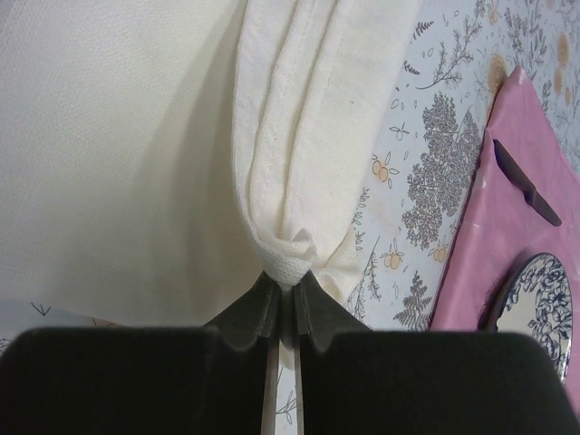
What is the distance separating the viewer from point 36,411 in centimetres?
2.9

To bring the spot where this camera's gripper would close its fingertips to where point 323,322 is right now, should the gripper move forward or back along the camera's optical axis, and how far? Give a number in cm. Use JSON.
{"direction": "back", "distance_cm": 6.9}

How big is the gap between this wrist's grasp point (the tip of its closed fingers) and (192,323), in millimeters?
50

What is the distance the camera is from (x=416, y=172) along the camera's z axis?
0.835 feet

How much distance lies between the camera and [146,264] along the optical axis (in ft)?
0.470

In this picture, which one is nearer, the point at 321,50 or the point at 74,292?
the point at 74,292

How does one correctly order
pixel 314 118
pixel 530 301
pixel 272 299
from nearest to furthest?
pixel 272 299 < pixel 314 118 < pixel 530 301

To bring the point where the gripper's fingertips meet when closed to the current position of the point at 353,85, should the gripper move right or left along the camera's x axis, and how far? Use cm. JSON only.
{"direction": "right", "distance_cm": 3.3}

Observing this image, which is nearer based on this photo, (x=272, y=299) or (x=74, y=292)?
(x=272, y=299)

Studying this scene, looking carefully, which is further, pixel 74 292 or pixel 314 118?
pixel 314 118

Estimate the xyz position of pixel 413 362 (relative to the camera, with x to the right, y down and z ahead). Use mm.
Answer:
(11, 12, 31)

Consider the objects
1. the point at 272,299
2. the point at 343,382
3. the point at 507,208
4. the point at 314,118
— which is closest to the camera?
the point at 343,382

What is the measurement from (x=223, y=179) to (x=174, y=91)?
41 millimetres

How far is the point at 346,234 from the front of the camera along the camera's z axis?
0.179 metres

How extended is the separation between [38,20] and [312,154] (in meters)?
0.110

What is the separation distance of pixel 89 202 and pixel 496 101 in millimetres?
338

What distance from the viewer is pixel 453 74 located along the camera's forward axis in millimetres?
278

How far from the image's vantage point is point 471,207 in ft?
0.957

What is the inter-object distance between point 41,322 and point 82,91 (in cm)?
8.3

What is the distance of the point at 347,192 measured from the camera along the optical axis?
7.01 inches

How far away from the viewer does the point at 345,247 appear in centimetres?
17.7

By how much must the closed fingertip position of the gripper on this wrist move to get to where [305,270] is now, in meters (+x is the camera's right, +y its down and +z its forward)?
(0.007, -0.002, -0.028)

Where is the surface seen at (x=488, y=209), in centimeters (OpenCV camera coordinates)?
(16.9, -1.0, 30.1)

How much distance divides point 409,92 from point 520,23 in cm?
20.7

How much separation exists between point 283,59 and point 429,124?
14.9cm

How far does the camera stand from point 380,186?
9.10 inches

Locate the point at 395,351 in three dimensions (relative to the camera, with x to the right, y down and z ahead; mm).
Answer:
(10, 12, 32)
